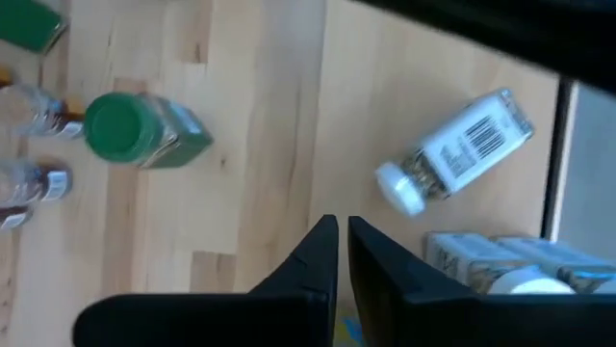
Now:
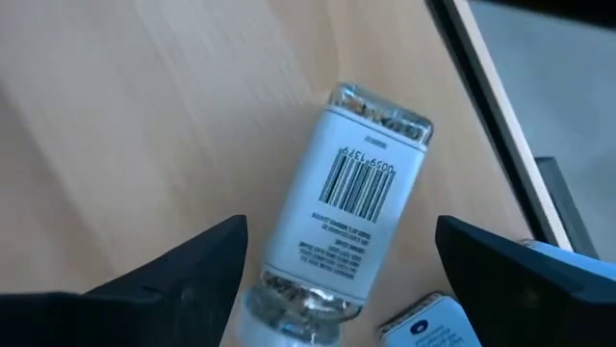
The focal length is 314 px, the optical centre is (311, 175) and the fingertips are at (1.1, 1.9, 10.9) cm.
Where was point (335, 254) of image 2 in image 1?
[456, 161]
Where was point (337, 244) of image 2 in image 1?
[459, 157]
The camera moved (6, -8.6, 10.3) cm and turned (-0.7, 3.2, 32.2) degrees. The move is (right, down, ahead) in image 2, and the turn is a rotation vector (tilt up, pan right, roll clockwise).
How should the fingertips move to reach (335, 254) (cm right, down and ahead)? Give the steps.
In image 1: (456, 161)
Lens distortion: small
With the camera's turn undone = (456, 161) rotated by (0.7, -3.2, -32.2) degrees = (406, 89)
Parallax in y = 89 - 254 = -165 px
Pixels from centre = 89 - 175 = -86 px
Depth = (focal length * move down - pixels from centre * move ahead) / parallax = (314 * (-8.6) - (-86) * 10.3) / (-165) = (-2700.4 - (-885.8)) / (-165) = -1814.6 / (-165) = 11.0 cm
Right of the camera = (x - centre x) * depth / focal length = (335 - 311) * 11.0 / 314 = 0.8 cm
Down from the camera = (y - centre y) * depth / focal length = (254 - 175) * 11.0 / 314 = 2.8 cm
Offset = (right, down, depth) - fingertips = (0.8, 2.8, 11.0) - (1.1, 1.9, 10.9) = (-0.3, 0.9, 0.1) cm
Would closing now pinch that exact spot? yes
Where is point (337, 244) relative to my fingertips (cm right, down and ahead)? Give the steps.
In image 1: (459, 157)
Lens distortion: small
With the camera's turn undone = (459, 157) rotated by (0.7, -3.2, -32.2) degrees = (407, 84)
Parallax in y = 84 - 244 = -160 px
Pixels from centre = 84 - 175 = -91 px
Depth = (focal length * move down - pixels from centre * move ahead) / parallax = (314 * (-8.6) - (-91) * 10.3) / (-160) = (-2700.4 - (-937.3)) / (-160) = -1763.1 / (-160) = 11.0 cm
Right of the camera = (x - centre x) * depth / focal length = (337 - 311) * 11.0 / 314 = 0.9 cm
Down from the camera = (y - centre y) * depth / focal length = (244 - 175) * 11.0 / 314 = 2.4 cm
Offset = (right, down, depth) - fingertips = (0.9, 2.4, 11.0) - (1.1, 1.9, 10.9) = (-0.2, 0.5, 0.1) cm
Would closing now pinch that exact spot? yes
